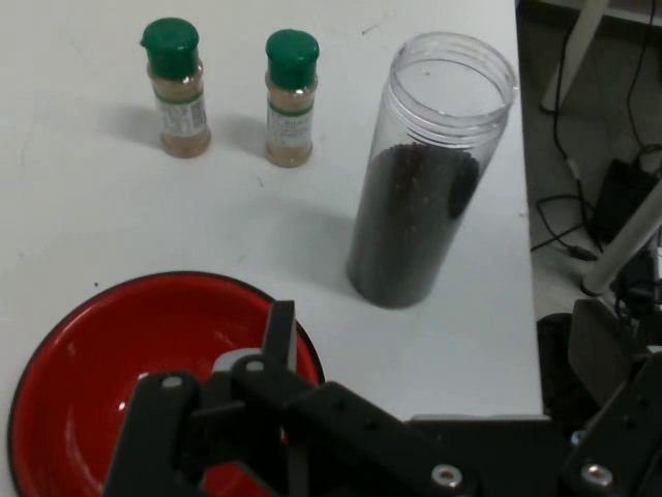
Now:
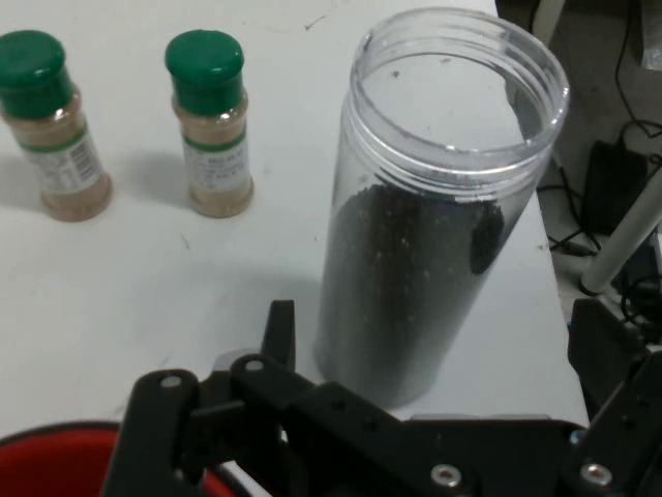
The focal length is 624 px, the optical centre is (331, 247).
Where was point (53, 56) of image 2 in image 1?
[190, 38]
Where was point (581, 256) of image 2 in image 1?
[586, 260]
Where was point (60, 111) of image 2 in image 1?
[188, 77]
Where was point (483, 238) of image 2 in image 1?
[461, 175]
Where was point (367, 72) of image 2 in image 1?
[401, 67]
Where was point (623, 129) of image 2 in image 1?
[640, 151]
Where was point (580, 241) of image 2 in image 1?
[587, 247]
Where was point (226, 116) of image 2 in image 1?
[300, 92]
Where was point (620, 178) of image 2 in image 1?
[631, 194]
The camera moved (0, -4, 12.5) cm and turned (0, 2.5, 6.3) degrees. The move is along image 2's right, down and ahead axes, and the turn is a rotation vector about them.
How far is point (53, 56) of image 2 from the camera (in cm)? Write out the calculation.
Same point in image 1: (190, 38)
Lens distortion: small
Corrected for the turn = (190, 38) rotated by (0, -2.5, -6.3) degrees = (139, 54)
Shift in x = 139 − 53 = 86 px
Pixels from centre = 139 − 331 = -192 px
Depth = (focal length × move right − pixels from centre × move ahead) ÷ shift = (624 × 0 − (-192) × 12.5) ÷ 86 = (0 − (-2400)) ÷ 86 = 2400 ÷ 86 = 27.9 cm
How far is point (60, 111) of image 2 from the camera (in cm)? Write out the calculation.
Same point in image 1: (188, 77)
Lens distortion: small
Corrected for the turn = (188, 77) rotated by (0, -2.5, -6.3) degrees = (141, 93)
Shift in x = 141 − 60 = 81 px
Pixels from centre = 141 − 331 = -190 px
Depth = (focal length × move right − pixels from centre × move ahead) ÷ shift = (624 × 0 − (-190) × 12.5) ÷ 81 = (0 − (-2375)) ÷ 81 = 2375 ÷ 81 = 29.3 cm
